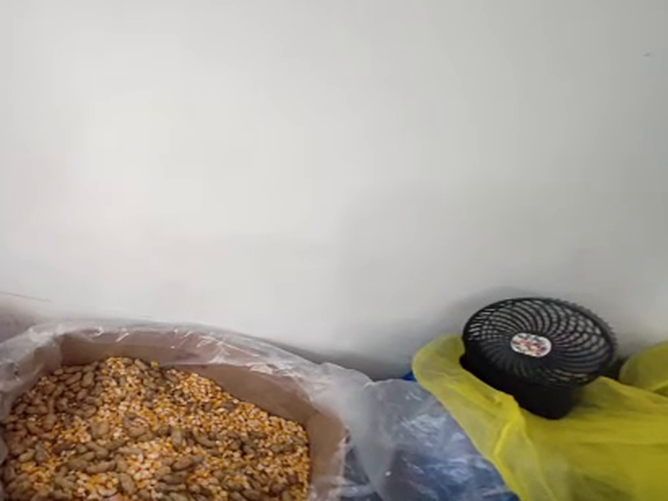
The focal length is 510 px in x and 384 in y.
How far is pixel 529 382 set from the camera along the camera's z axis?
0.703 m

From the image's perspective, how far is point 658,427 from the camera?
2.215 ft

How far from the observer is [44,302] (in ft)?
2.316

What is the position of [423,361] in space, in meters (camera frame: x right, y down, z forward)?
(0.100, 0.180, 0.681)

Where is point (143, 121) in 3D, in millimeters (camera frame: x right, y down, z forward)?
(-212, -199, 573)

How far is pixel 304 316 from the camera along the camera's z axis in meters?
0.772

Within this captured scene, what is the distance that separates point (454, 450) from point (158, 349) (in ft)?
1.335

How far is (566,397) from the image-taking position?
27.33 inches

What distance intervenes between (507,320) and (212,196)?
0.414 metres

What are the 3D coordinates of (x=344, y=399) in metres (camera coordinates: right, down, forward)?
(0.012, 0.249, 0.675)

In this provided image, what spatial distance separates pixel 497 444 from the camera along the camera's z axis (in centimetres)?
56.7

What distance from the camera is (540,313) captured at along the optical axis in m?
0.716

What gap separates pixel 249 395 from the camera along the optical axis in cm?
79.1

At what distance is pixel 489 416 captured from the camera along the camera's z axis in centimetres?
61.3
